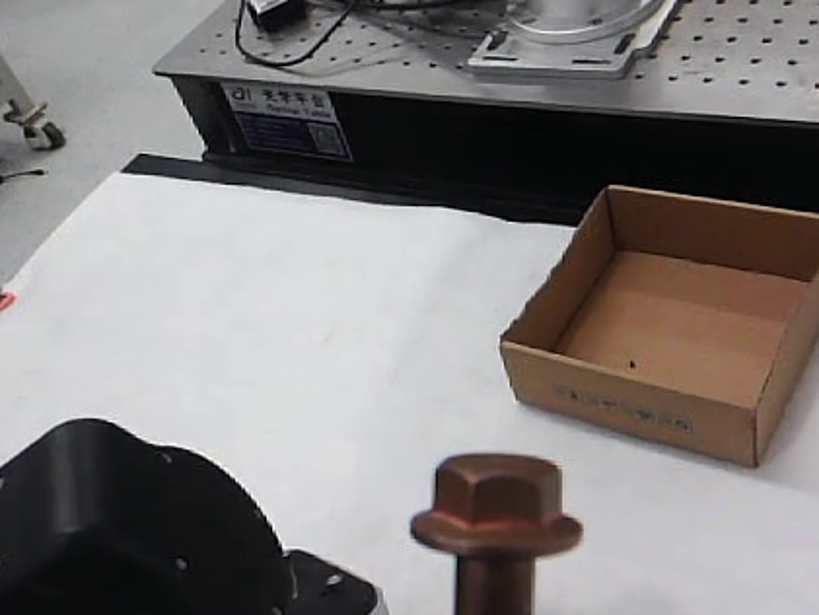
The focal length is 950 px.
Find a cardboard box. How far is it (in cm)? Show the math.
Location: (670, 329)
Edge pixels: (548, 277), (812, 347)
Apparent size = √((812 - 548)² + (347 - 277)²) = 273 px
Actual size ≈ 15.5 cm
Distance from the camera = focal length · actual size / apparent size = 950 · 15.5 / 273 = 53.9 cm
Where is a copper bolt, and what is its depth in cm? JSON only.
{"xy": [498, 518], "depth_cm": 10.2}
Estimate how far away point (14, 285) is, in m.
0.780
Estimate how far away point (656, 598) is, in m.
0.474
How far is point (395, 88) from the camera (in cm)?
73.5
